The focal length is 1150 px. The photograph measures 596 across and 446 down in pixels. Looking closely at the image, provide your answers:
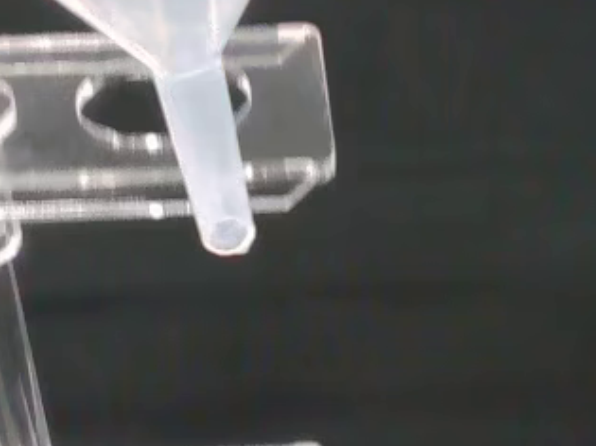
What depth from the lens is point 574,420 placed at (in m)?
0.47

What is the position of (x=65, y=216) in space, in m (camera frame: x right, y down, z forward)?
(-0.055, -0.002, 0.272)

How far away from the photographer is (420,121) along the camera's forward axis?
659mm

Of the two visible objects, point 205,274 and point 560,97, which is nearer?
point 205,274

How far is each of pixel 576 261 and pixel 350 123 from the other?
16.7cm

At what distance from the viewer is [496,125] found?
65.4 cm

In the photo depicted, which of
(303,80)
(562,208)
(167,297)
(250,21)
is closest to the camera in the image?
(303,80)

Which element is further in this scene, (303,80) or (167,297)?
(167,297)

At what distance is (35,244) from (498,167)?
245mm

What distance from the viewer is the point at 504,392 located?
18.88 inches

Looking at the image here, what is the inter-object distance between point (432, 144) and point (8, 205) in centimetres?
39.4

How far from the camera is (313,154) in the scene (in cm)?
27.6

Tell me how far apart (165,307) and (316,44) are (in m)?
0.23

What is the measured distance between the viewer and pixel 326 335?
0.51m

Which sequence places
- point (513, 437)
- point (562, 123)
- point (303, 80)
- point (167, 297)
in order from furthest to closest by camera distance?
1. point (562, 123)
2. point (167, 297)
3. point (513, 437)
4. point (303, 80)

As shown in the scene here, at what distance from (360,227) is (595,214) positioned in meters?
0.12

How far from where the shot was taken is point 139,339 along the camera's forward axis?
0.51 metres

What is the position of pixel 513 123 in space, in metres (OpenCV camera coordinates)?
(0.122, -0.056, 0.655)

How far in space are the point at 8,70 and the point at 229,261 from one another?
250 millimetres

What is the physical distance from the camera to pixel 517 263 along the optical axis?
550mm

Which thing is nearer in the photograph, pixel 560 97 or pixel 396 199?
pixel 396 199

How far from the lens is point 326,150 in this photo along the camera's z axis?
0.28 m

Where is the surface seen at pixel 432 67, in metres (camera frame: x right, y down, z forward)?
(0.082, -0.096, 0.712)
